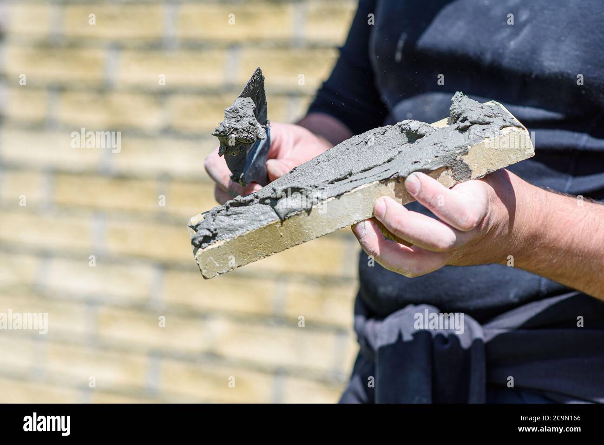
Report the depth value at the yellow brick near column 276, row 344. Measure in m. Approximately 1.612 m.
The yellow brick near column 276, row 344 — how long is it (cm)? Approximately 22.0 cm.
